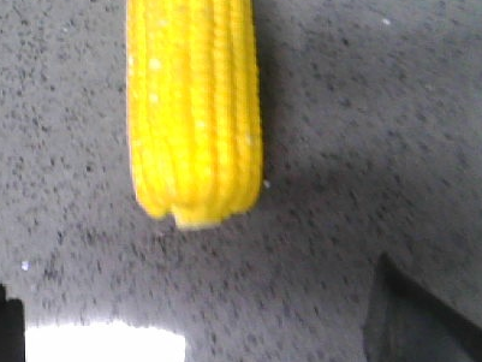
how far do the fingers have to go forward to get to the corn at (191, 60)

11.3 centimetres

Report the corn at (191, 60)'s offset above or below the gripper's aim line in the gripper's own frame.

3.0 centimetres up

